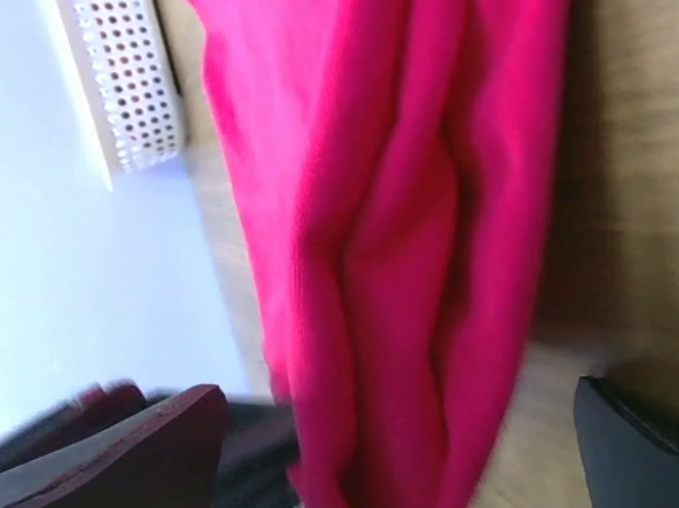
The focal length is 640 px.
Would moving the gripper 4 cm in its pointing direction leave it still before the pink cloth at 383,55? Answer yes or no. No
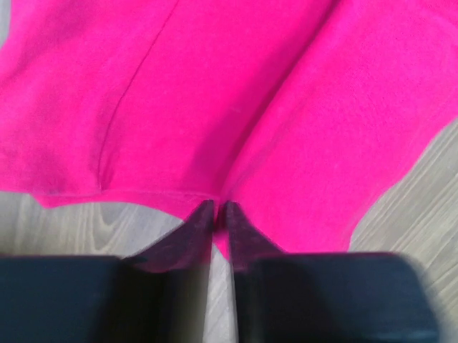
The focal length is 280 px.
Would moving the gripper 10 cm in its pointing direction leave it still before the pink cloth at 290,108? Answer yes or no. No
